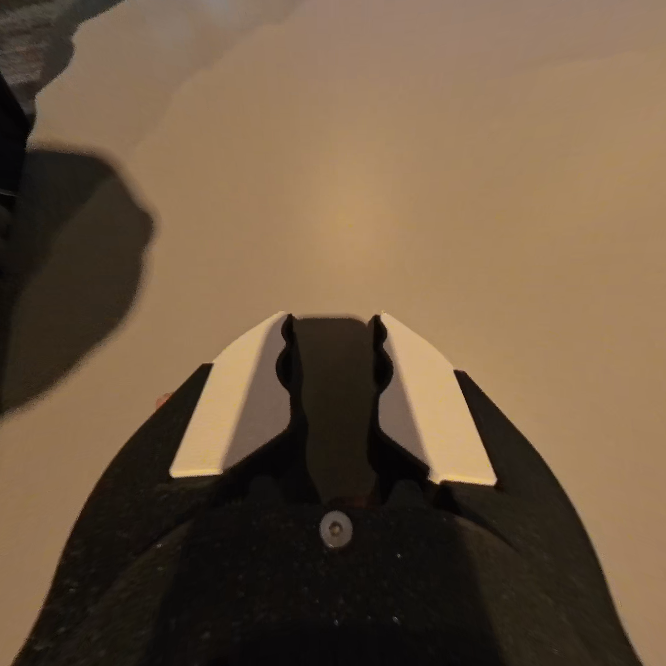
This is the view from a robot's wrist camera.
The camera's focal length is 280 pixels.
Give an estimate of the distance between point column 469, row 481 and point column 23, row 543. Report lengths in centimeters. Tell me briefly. 21.3cm
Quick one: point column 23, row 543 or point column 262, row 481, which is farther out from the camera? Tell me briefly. I'd go with point column 23, row 543.
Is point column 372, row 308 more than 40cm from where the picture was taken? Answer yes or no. no
